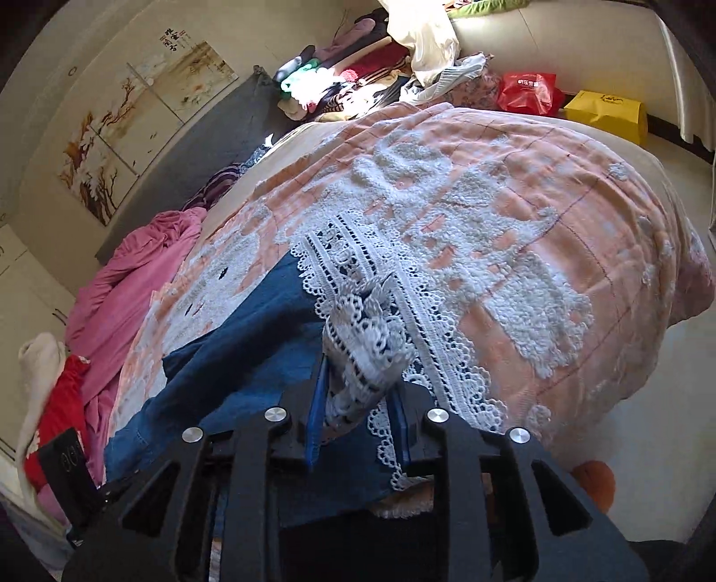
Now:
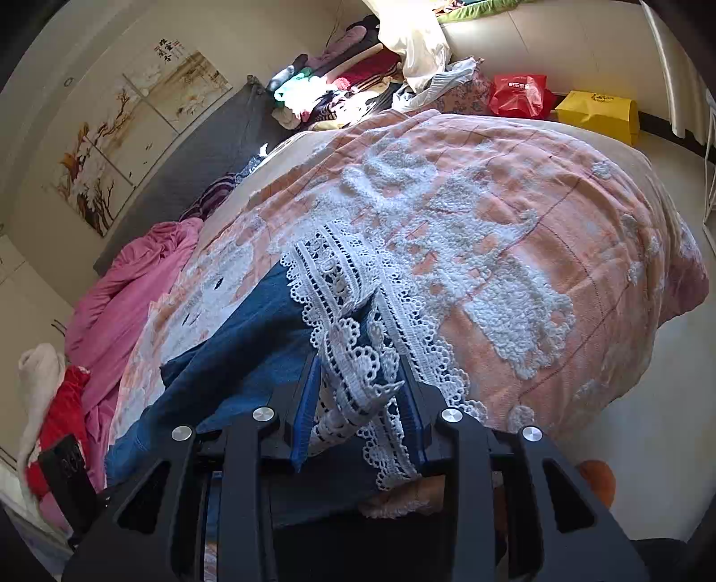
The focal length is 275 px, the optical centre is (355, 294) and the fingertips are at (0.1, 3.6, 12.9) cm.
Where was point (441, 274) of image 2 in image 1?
[460, 269]
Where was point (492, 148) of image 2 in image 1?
[509, 144]
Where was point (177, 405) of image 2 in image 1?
[180, 399]
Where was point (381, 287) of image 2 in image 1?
[398, 280]
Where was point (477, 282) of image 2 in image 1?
[497, 278]
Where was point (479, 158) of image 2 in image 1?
[495, 153]
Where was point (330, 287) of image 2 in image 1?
[345, 279]
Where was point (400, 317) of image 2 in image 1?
[418, 311]
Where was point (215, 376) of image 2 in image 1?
[221, 369]
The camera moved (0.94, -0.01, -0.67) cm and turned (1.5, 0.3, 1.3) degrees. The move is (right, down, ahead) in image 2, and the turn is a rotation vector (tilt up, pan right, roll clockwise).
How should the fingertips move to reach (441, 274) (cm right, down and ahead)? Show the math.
Same point in image 1: (460, 269)
Lens distortion: too large to triangulate
Depth: about 17.3 cm
Right of the camera: about 5.6 cm
Down from the camera: about -1.3 cm
Offset = (right, down, depth) - fingertips = (5.6, -1.3, 17.3) - (0.1, 3.6, 12.9) = (5.5, -4.9, 4.4) cm
Between the fingers? no
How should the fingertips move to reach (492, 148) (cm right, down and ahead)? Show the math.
Same point in image 1: (509, 144)
Lens distortion: too large to triangulate
Depth: about 22.0 cm
Right of the camera: about 13.7 cm
Down from the camera: about -14.5 cm
Offset = (right, down, depth) - fingertips = (13.7, -14.5, 22.0) - (0.1, 3.6, 12.9) = (13.6, -18.1, 9.1) cm
Between the fingers? no
